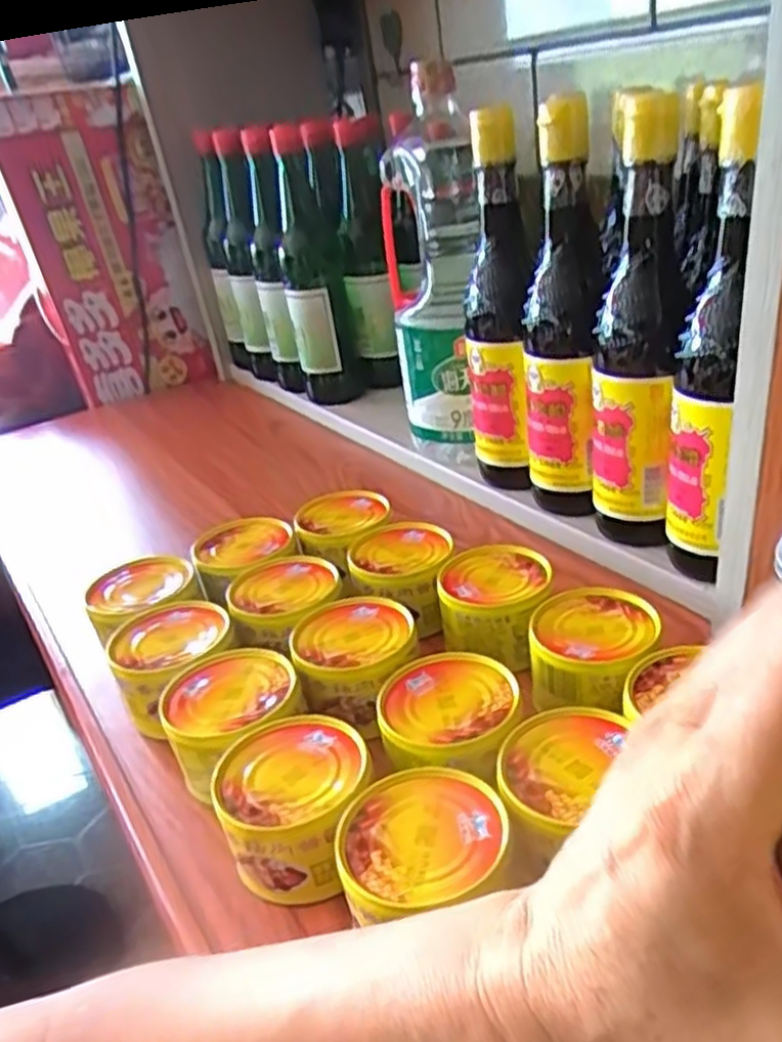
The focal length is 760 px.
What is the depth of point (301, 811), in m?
0.33
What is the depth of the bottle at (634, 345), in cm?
47.0
